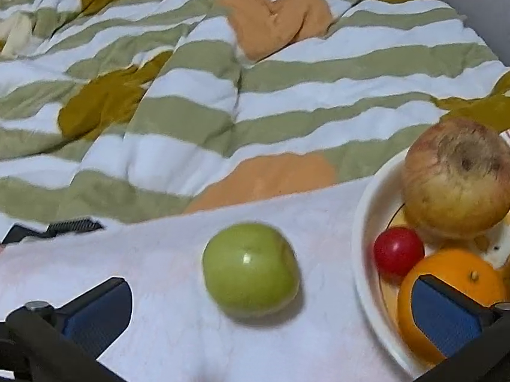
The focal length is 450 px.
**Where would you grab the small red tomato at (397,250), its left or right side, to pull it in toward the middle of the image?**
left

**If this photo were flipped vertically, top to bottom, would the green apple be on the left or right side of the small red tomato at (397,250)?**
left

